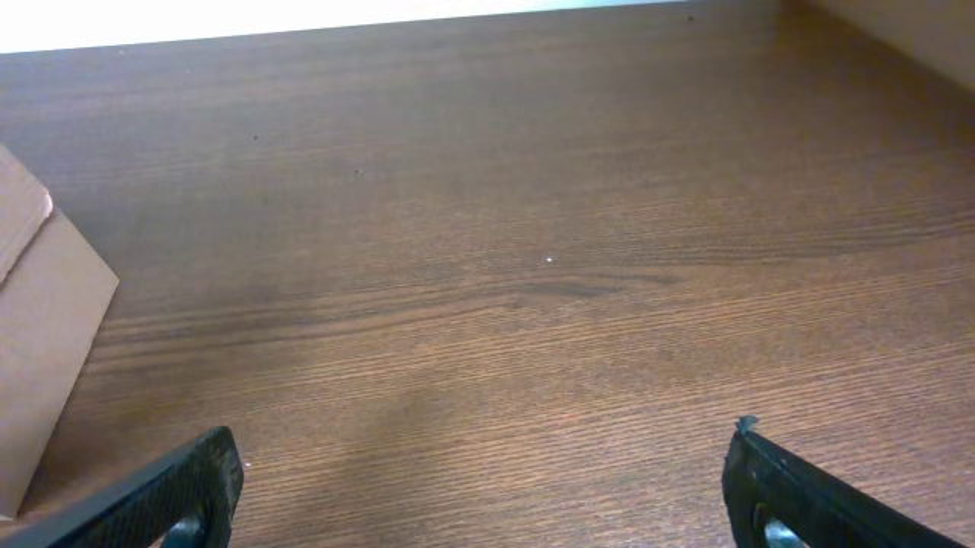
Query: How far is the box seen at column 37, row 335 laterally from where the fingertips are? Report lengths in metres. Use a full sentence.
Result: In the left-right direction, the box seen at column 37, row 335 is displaced from the claw by 0.207 m left.
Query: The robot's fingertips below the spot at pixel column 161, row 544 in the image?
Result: No.
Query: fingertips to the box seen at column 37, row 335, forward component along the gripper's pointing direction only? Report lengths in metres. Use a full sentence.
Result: Counting only the direction the gripper points, the box seen at column 37, row 335 is ahead of the jaw tips by 0.121 m.
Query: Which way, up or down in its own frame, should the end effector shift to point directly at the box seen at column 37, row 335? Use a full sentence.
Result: For pointing at the box seen at column 37, row 335, the required vertical shift in the gripper's frame is down.
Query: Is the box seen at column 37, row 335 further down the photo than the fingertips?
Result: No.
